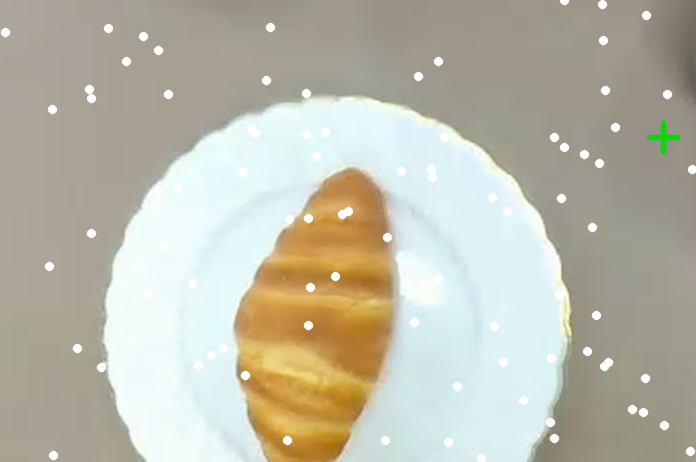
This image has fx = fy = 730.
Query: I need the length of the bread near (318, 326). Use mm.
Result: 125 millimeters
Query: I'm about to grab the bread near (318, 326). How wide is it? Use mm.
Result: 67 millimeters
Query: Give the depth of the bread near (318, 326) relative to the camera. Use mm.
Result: 306 millimeters
